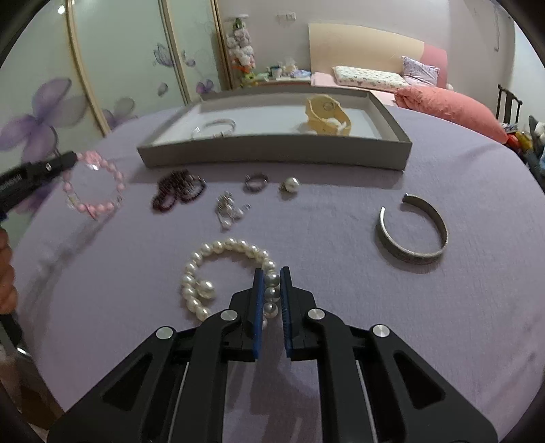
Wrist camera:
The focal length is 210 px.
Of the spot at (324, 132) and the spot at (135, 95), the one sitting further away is the spot at (135, 95).
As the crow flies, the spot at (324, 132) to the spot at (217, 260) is 183 mm.
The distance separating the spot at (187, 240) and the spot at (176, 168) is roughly 121 mm.
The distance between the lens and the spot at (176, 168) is 237 mm.
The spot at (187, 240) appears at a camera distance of 161 mm.
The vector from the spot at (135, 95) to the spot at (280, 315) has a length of 1317 mm.
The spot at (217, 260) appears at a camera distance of 146 mm.
